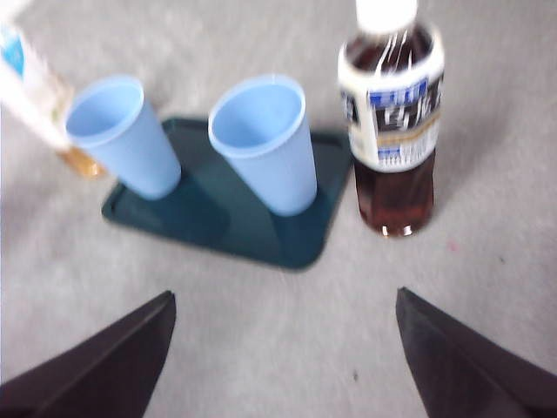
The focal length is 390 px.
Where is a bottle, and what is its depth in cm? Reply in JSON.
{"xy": [392, 67], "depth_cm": 21.0}
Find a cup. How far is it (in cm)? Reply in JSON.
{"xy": [258, 122], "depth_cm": 36.9}
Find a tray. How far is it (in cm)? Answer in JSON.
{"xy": [213, 212], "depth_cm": 41.4}
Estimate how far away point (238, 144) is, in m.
0.361
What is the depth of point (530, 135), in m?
0.368
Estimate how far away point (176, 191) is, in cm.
44.6
